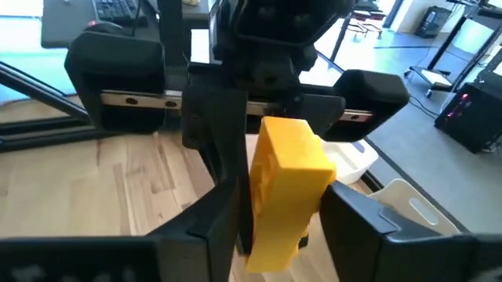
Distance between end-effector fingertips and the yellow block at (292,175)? 0.8 inches
